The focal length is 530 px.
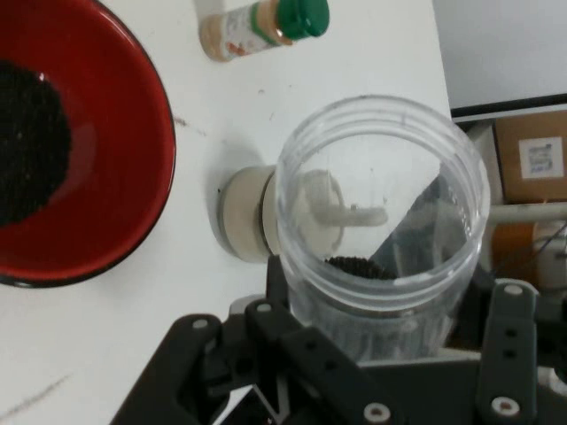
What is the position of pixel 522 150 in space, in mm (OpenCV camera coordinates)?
(592, -155, 1345)

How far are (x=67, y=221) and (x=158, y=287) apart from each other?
101 mm

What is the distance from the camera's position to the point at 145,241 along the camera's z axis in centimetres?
37.9

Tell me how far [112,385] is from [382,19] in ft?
1.768

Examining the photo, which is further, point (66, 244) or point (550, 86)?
point (550, 86)

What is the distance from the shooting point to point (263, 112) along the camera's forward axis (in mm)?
485

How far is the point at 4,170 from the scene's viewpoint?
283 mm

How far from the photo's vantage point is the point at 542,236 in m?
1.249

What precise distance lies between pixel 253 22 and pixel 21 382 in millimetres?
280

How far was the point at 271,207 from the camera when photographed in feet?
1.281

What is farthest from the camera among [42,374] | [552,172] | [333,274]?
[552,172]

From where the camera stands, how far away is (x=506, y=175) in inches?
55.15

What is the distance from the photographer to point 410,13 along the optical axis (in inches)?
29.58

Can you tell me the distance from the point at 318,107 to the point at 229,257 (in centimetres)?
20.3

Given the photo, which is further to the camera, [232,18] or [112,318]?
[232,18]

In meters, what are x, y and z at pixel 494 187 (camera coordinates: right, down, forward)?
(0.534, -0.063, 1.367)

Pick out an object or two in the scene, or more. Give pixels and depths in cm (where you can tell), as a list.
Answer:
- red bowl [163, 150]: 31.9 cm
- jar [380, 220]

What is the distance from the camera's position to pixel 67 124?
1.052 ft
